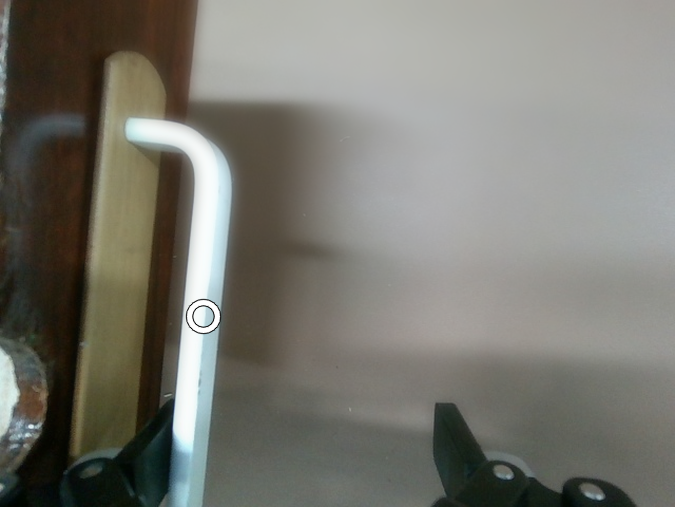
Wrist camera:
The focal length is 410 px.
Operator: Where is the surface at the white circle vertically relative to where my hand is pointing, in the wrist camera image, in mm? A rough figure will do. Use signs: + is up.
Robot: 49
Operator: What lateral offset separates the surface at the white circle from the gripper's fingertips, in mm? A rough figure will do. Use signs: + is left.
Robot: 30
